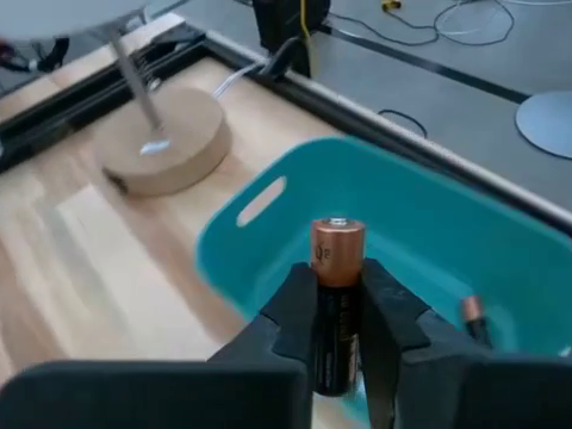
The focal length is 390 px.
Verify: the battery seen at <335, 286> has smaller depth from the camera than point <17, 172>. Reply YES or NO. YES.
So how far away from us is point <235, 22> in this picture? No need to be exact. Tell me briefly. The camera is 254 centimetres from point <235, 22>.
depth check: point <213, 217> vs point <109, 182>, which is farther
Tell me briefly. Point <109, 182> lies farther out.
